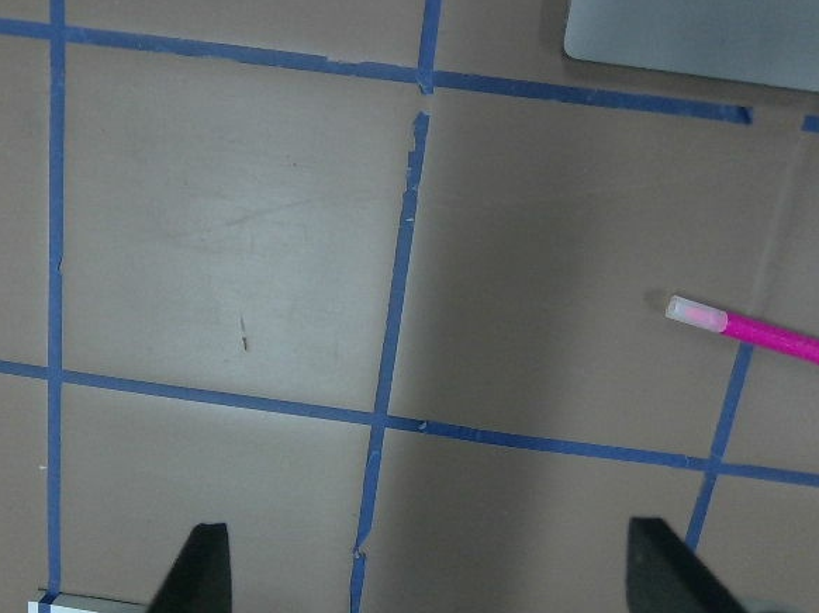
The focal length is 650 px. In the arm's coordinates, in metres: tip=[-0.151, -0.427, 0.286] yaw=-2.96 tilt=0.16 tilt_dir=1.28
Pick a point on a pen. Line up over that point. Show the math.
Pen: pixel (743, 328)
Spot straight below the gripper: (422, 279)
Error right in the picture ≈ 0.211 m
Error up in the picture ≈ -0.030 m
Picture right, in the arm's axes = (cos(yaw), sin(yaw)) = (cos(-2.96), sin(-2.96)) = (-0.984, -0.181)
Picture up, in the arm's axes = (-sin(yaw), cos(yaw)) = (0.181, -0.984)
Move = error right × picture right + error up × picture up = 0.211 × (-0.984, -0.181) + (-0.030) × (0.181, -0.984) = (-0.213, -0.009) m
Target = tip + move = (-0.151, -0.427) + (-0.213, -0.009) = (-0.364, -0.436) m
Distance to move = √((-0.213)² + (-0.009)²) = 0.213 m
Lined up already (within 0.02 m)? 0.213 ≥ 0.02, so no
